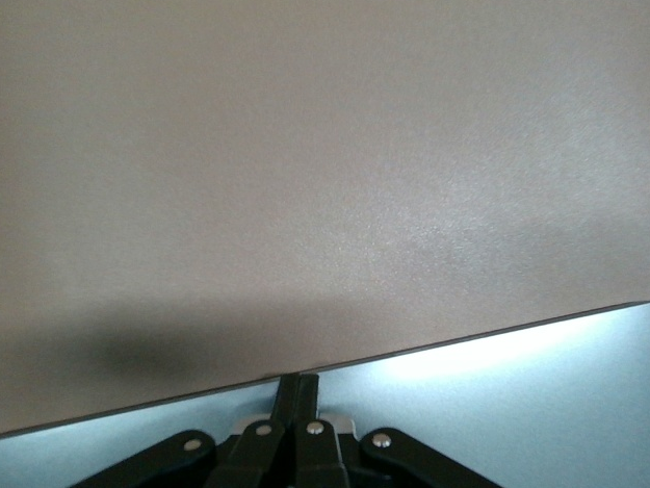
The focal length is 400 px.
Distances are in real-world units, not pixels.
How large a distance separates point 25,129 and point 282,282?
132mm

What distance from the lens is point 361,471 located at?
0.351ft

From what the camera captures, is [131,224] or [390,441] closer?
[390,441]

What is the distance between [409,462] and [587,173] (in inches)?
6.14

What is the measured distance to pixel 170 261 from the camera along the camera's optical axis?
0.172 meters

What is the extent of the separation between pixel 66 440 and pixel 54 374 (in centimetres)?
2.7

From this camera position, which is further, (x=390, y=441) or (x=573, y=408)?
(x=573, y=408)

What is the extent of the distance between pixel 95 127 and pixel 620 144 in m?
0.239

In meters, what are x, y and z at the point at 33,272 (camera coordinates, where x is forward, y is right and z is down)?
(0.170, -0.124, 0.012)

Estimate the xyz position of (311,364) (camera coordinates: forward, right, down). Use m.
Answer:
(0.170, -0.006, 0.051)

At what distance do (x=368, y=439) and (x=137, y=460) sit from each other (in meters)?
0.061

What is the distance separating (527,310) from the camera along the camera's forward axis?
0.577 feet

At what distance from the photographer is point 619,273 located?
7.04 inches

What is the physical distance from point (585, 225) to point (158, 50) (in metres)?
0.209

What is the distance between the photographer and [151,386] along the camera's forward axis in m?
0.167

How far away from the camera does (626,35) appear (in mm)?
191

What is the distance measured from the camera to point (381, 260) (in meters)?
0.175

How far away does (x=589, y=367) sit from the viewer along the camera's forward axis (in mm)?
171

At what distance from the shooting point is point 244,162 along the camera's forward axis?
0.178m

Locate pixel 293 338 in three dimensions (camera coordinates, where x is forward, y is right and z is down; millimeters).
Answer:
(171, -13, 40)
